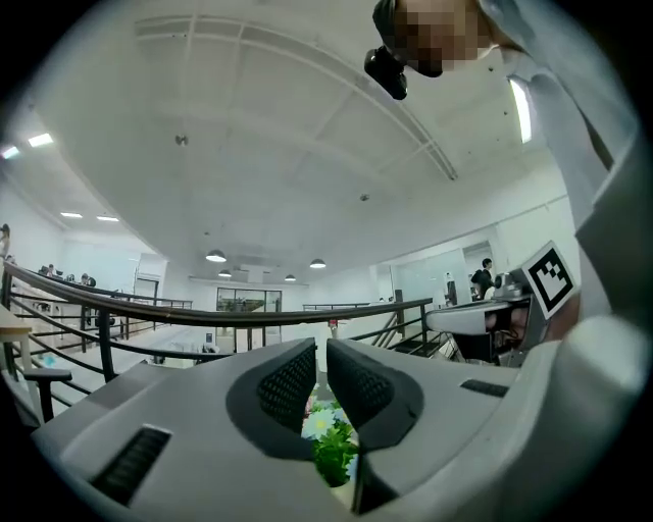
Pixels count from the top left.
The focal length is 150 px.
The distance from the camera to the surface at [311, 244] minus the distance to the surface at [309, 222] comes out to 1.25 m.
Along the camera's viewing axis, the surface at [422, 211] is 3.25 m out.
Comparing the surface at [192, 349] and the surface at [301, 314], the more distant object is the surface at [192, 349].
